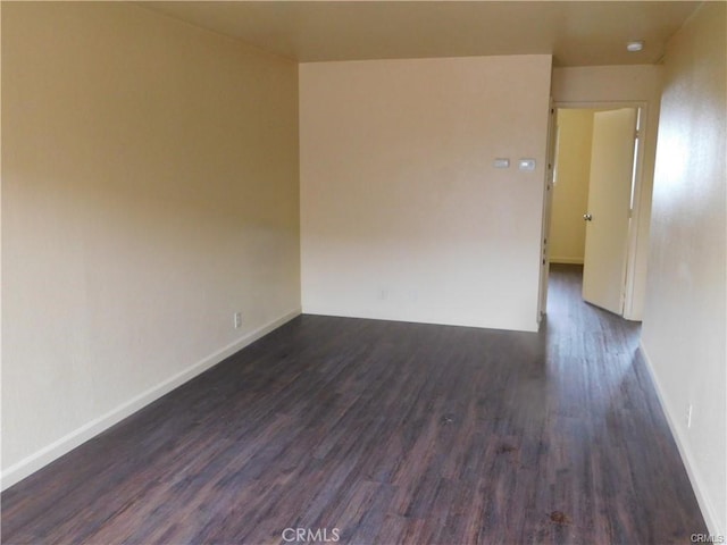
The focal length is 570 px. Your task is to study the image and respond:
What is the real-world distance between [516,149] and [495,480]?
3.22 metres

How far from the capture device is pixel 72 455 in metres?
2.91

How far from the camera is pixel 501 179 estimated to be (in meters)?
5.15

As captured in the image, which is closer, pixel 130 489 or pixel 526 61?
pixel 130 489

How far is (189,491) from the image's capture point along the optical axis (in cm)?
262

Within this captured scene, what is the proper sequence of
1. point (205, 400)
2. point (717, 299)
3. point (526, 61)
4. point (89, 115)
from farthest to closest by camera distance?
point (526, 61) > point (205, 400) > point (89, 115) > point (717, 299)

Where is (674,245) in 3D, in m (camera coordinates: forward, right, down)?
(3.54, 1.93, -0.17)

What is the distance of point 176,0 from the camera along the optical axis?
128 inches

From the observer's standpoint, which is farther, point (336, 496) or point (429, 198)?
point (429, 198)

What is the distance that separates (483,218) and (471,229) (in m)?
0.15

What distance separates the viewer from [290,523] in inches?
94.3

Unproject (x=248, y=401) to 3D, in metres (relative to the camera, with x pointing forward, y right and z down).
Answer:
(3.65, -0.74, 0.83)

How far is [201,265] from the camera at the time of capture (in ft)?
13.3

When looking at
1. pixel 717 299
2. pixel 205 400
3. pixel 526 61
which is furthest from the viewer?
pixel 526 61

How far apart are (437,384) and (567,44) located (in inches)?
110

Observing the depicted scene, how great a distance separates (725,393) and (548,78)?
339 centimetres

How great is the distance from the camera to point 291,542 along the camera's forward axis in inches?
89.7

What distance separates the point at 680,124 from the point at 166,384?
12.4 ft

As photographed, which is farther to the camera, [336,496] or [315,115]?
[315,115]

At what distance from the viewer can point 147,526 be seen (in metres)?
2.36

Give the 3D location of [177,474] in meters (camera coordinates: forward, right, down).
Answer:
(2.76, -0.90, 0.98)

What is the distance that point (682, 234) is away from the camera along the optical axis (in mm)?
3309

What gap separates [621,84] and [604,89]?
16cm
